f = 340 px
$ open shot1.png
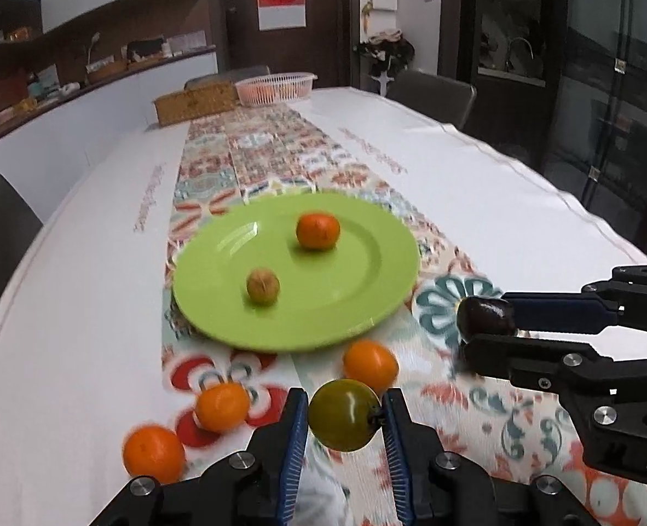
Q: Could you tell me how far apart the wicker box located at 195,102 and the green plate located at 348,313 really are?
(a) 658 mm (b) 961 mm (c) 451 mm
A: (b) 961 mm
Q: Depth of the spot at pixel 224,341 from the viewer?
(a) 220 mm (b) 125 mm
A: (a) 220 mm
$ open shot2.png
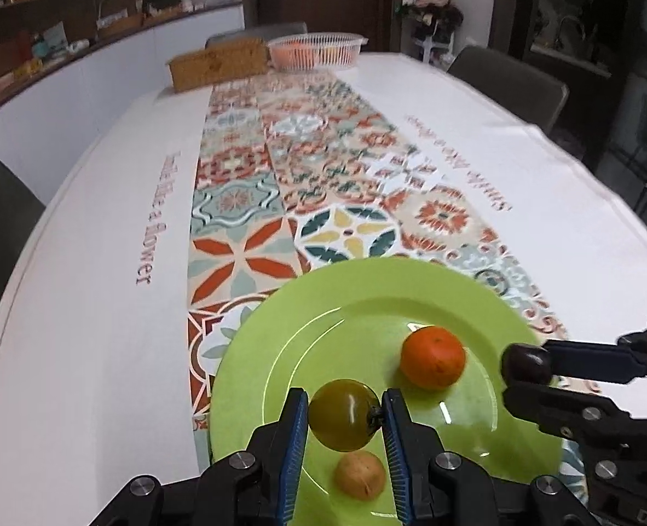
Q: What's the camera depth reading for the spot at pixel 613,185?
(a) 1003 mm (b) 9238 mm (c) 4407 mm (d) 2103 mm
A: (a) 1003 mm
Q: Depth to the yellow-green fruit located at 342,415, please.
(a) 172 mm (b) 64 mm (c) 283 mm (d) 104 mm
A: (d) 104 mm
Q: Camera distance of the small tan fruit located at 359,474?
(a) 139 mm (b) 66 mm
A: (a) 139 mm
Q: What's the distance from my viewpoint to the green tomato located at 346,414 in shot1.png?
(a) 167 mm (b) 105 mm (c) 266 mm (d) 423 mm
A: (b) 105 mm
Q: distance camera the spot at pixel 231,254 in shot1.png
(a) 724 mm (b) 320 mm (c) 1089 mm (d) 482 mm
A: (b) 320 mm
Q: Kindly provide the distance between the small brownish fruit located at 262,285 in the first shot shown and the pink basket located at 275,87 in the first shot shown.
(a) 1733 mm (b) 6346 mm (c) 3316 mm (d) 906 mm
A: (d) 906 mm
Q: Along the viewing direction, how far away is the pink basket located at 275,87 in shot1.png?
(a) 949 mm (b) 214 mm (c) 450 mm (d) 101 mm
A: (a) 949 mm
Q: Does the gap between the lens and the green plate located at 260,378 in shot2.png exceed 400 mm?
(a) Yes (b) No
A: (b) No
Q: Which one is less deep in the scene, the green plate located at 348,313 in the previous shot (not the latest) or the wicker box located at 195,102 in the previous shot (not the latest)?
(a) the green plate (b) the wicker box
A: (a) the green plate
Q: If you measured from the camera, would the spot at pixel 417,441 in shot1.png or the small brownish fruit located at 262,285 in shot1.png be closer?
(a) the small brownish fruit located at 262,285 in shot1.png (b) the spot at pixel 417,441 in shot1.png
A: (b) the spot at pixel 417,441 in shot1.png
